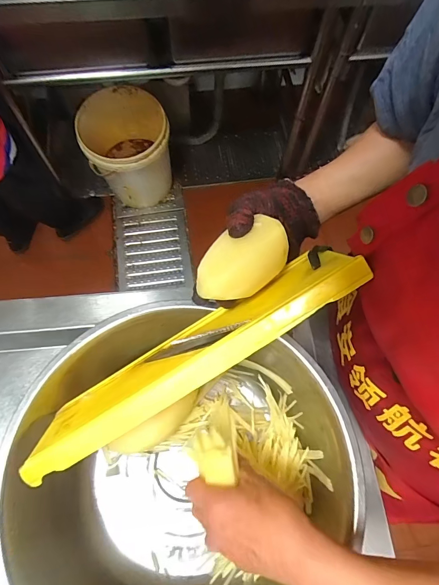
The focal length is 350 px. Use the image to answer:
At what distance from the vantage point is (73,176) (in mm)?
1515

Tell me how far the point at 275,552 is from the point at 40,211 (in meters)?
1.321

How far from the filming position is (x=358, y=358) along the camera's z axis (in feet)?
1.228

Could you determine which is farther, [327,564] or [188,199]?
[188,199]

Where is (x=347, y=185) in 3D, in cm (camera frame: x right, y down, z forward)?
(14.1, -11.8, 38.2)

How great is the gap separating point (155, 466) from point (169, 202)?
1.360 metres

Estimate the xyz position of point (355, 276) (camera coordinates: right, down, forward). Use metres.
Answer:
(0.110, -0.013, 0.282)

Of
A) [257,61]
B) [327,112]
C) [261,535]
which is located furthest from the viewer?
[327,112]

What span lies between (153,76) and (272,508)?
1.228 m

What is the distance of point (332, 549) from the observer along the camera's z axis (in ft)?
0.851

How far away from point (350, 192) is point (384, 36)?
0.978m

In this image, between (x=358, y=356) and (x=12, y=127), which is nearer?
(x=358, y=356)

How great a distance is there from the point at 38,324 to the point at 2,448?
6.42 inches

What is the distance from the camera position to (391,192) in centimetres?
25.4

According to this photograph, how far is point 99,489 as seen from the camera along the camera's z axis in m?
0.442

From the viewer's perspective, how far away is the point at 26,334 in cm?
48.8

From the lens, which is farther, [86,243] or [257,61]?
[86,243]

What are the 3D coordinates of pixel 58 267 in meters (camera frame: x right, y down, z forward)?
(-0.723, -0.110, 1.561)

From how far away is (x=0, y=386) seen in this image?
1.561ft

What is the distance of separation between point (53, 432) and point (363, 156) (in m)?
0.424

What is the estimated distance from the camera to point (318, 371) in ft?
1.218

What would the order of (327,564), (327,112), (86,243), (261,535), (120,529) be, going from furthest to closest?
(86,243) > (327,112) > (120,529) > (261,535) > (327,564)

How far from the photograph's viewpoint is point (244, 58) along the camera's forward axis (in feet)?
3.545
